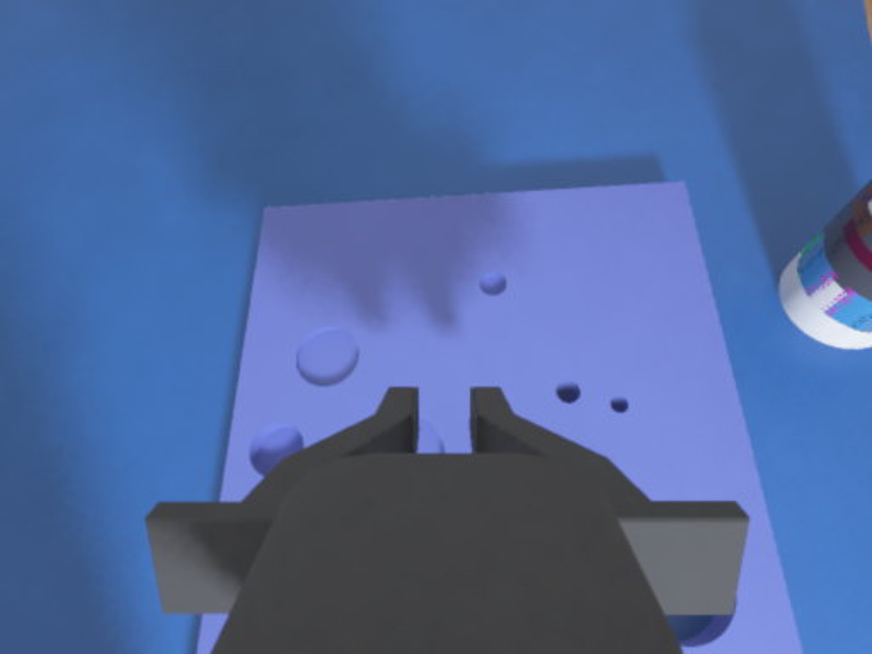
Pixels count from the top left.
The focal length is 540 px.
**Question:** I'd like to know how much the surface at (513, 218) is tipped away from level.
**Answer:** 0°.

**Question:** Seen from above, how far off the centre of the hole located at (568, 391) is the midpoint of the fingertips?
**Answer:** 5 centimetres.

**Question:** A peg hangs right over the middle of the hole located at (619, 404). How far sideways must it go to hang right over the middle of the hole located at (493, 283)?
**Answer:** 7 centimetres.

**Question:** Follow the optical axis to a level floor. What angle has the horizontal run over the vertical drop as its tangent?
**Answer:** 25°.

